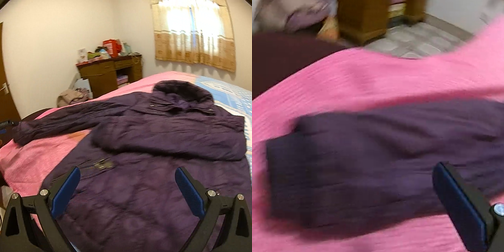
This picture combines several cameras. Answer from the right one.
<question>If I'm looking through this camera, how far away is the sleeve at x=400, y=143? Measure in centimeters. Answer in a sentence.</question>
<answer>The sleeve at x=400, y=143 has a depth from the camera of 19.6 cm.</answer>
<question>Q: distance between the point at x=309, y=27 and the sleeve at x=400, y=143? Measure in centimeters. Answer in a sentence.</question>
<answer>The point at x=309, y=27 and the sleeve at x=400, y=143 sit about 138.0 cm from each other.</answer>
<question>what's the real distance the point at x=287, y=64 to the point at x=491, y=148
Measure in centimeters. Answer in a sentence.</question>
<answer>The real-world distance between the point at x=287, y=64 and the point at x=491, y=148 is approximately 33.8 cm.</answer>
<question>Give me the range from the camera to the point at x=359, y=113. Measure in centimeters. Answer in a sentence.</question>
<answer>The z-distance from the camera to the point at x=359, y=113 is 21.8 cm.</answer>
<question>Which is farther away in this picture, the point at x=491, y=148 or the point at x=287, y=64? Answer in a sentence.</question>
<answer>Given the point at x=491, y=148 and the point at x=287, y=64, the farther one from the lens is the point at x=287, y=64.</answer>
